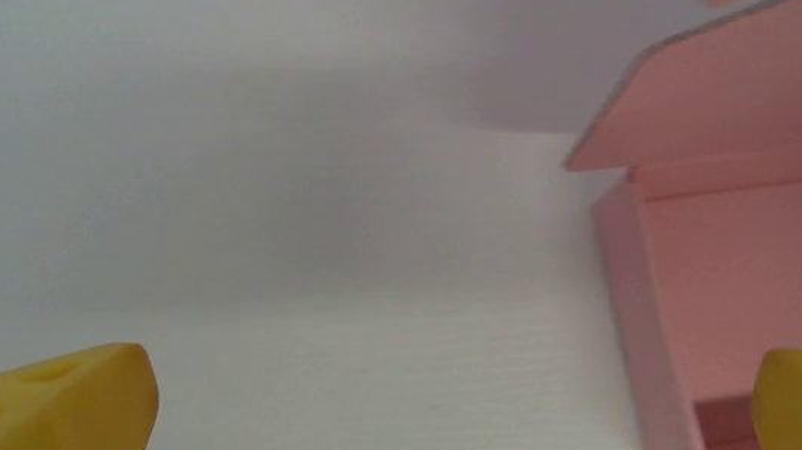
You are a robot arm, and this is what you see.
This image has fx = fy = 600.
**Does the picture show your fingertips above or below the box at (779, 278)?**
below

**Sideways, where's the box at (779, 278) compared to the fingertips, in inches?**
right by 5.4 in

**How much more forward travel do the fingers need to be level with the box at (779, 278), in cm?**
14.1 cm

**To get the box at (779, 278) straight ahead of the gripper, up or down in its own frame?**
down

